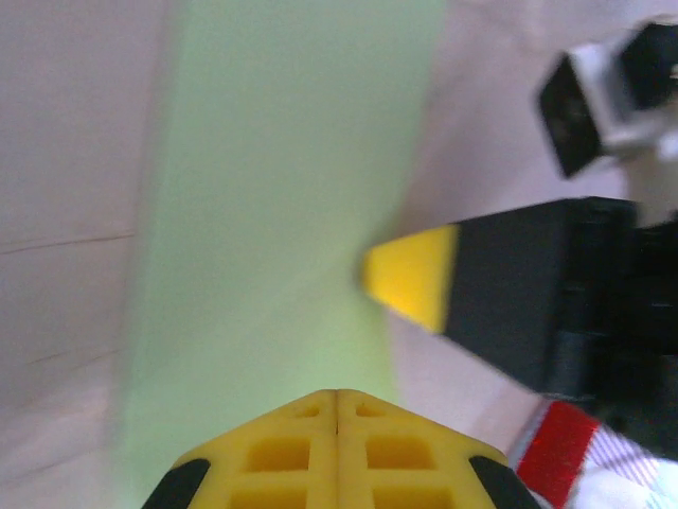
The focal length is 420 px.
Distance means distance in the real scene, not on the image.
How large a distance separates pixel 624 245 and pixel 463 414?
0.162 meters

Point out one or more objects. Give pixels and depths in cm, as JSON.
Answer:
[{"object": "paper", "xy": [281, 212], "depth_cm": 12.5}]

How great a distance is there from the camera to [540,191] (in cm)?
26.0

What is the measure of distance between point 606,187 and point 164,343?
0.390 metres

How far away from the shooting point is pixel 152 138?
0.312 ft

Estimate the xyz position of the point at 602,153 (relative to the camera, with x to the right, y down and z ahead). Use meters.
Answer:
(0.094, -0.036, 0.144)

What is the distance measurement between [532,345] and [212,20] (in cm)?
12.3

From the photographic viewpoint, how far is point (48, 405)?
9.2cm

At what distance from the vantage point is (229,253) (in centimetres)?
11.6

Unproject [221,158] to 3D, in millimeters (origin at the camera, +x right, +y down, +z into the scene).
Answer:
(-29, -25, 108)

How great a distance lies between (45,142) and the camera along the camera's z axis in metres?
0.081

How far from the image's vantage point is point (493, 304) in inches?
5.03

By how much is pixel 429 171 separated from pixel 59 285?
5.38 inches

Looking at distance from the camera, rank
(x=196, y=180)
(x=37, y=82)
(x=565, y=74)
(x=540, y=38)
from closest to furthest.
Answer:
(x=37, y=82), (x=196, y=180), (x=565, y=74), (x=540, y=38)

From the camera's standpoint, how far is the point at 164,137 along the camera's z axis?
3.83 inches

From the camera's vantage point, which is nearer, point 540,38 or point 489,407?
point 540,38

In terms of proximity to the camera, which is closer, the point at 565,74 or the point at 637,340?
the point at 637,340

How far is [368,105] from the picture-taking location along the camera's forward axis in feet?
0.462
